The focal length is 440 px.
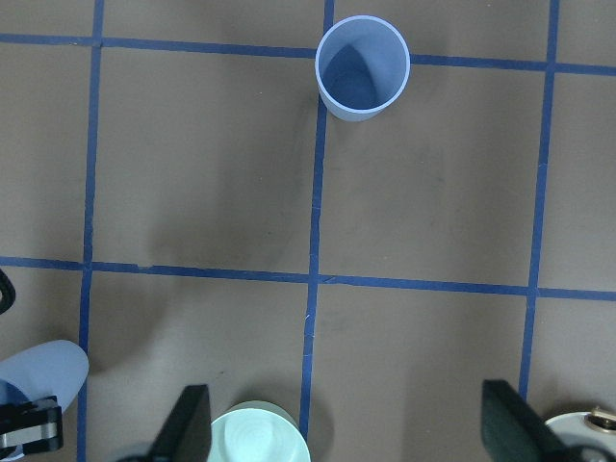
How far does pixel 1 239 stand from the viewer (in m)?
0.48

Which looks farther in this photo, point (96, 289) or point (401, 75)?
point (96, 289)

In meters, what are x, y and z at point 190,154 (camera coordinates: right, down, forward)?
(-0.132, -0.078, 0.474)

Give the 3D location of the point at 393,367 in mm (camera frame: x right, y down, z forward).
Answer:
(86, 152, 485)

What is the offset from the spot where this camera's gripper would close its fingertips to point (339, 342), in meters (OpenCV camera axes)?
(0.017, 0.064, 0.324)

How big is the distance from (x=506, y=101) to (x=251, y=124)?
0.27m

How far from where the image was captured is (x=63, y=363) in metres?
0.42

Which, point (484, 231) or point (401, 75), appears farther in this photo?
point (484, 231)

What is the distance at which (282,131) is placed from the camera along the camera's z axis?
1.547ft

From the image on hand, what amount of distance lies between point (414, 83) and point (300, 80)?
0.12 meters

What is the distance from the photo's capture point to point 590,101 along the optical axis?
46.7 cm

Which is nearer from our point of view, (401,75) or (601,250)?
(401,75)

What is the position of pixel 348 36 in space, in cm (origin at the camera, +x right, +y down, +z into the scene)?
(3.1, -16.8, 38.9)

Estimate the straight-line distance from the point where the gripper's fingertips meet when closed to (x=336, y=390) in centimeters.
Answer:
34.8

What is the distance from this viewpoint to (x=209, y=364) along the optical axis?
0.49 meters

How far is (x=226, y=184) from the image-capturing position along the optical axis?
0.47 metres

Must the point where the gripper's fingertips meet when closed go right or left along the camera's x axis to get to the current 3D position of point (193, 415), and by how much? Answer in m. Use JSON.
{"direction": "left", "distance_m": 0.045}

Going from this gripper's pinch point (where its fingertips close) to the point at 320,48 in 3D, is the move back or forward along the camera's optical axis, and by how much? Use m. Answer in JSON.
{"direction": "forward", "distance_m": 0.206}

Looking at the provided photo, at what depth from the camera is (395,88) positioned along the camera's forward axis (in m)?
0.39

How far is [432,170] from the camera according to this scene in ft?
1.55

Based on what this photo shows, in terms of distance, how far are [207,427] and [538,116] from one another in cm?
46.1

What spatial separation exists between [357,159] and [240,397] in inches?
11.37

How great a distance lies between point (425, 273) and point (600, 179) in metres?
0.21

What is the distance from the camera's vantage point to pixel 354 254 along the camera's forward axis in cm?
47.8

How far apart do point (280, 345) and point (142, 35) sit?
1.183 feet
